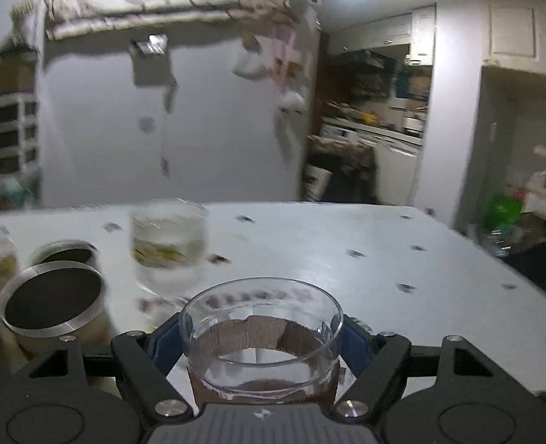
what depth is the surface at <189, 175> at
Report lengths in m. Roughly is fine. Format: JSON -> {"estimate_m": 1.2}
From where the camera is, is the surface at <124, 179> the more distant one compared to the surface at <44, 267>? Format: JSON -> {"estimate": true}
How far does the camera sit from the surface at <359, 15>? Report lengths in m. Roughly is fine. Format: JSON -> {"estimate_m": 2.3}
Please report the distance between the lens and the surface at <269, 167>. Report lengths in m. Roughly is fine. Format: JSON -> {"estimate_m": 1.3}
